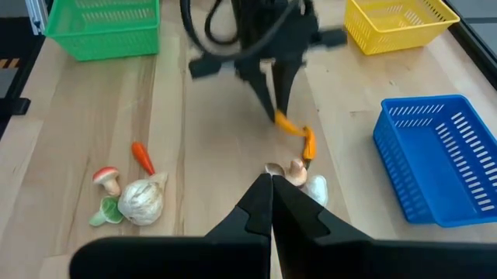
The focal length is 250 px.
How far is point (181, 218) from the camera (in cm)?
27.9
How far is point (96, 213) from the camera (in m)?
0.264
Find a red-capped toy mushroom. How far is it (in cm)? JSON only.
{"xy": [104, 177], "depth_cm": 27.4}
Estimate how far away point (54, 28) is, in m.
0.355
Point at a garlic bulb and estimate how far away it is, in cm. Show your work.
Position in the image: (140, 205)
Edge pixels: (137, 225), (144, 179)
Size in the image = √((144 − 137)² + (225 − 179)²) = 47 px
Real size ≈ 4.6 cm
Distance = focal length × real size / size in the image = 250 × 4.6 / 47 = 24.5 cm
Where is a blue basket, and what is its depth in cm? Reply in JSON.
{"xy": [433, 139], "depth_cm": 34.2}
